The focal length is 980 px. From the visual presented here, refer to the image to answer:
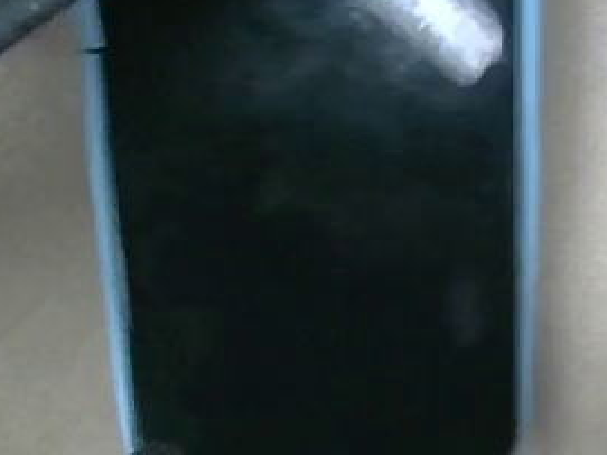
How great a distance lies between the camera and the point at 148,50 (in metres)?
0.181

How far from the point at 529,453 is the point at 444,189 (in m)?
0.057

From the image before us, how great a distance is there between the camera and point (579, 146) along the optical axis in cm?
18.3

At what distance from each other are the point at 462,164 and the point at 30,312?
0.404 ft

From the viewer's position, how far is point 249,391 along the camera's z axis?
18.1 centimetres

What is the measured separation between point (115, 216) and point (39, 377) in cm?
8.1

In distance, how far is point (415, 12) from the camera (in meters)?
0.175

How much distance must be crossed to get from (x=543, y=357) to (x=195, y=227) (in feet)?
0.229

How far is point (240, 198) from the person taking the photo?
0.180m

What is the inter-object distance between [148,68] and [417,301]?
0.062m

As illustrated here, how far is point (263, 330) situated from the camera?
0.589 ft

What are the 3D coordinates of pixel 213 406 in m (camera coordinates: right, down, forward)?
(-0.016, 0.034, 0.182)

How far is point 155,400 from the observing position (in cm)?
18.4

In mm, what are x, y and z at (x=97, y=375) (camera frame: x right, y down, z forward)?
(-49, 36, 239)

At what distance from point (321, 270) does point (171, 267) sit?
0.089 ft

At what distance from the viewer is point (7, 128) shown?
0.811 feet

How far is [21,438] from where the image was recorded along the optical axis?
0.251m

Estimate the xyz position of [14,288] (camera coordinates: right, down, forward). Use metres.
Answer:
(-0.070, 0.016, 0.249)
